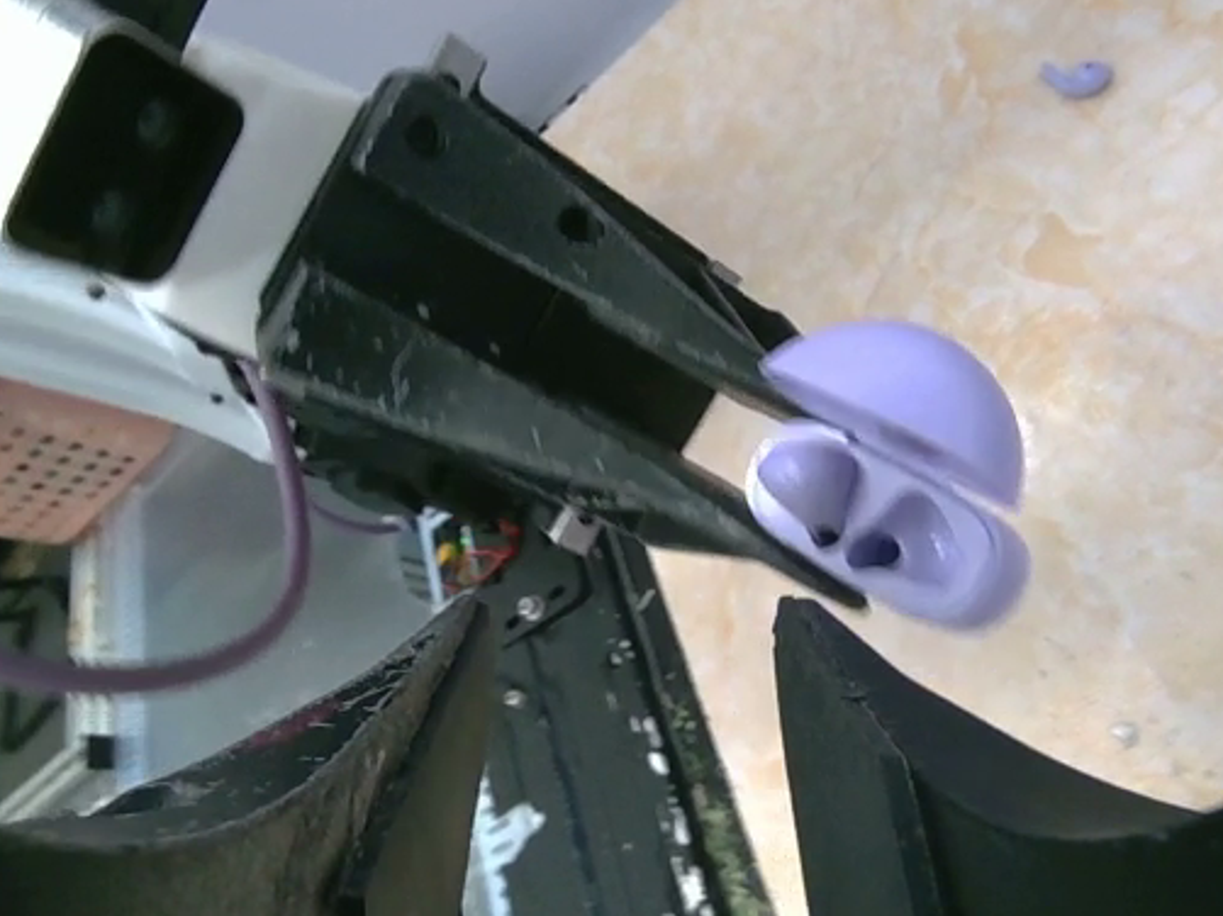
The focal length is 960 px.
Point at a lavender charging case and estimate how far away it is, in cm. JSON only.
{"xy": [885, 488], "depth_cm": 14.9}
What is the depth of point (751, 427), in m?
0.48
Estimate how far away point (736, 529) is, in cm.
17.0
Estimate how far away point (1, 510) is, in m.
0.85
